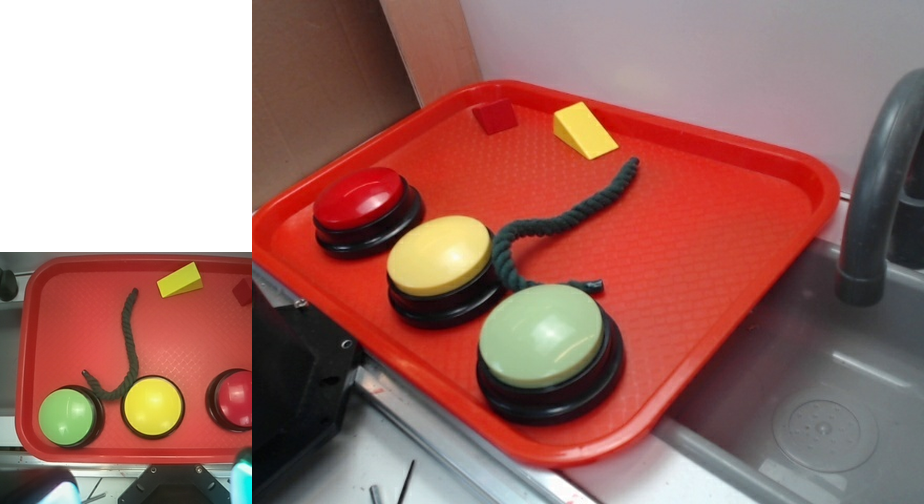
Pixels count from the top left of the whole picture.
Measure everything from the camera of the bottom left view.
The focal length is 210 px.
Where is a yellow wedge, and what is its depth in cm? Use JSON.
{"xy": [180, 280], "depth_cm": 29.0}
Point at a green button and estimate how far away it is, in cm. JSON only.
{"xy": [67, 417], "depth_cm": 24.2}
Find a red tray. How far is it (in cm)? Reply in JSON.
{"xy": [219, 338], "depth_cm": 29.9}
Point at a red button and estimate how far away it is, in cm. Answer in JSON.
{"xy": [244, 398], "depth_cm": 25.3}
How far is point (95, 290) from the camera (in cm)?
30.2
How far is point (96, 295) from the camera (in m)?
0.301
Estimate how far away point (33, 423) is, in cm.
28.1
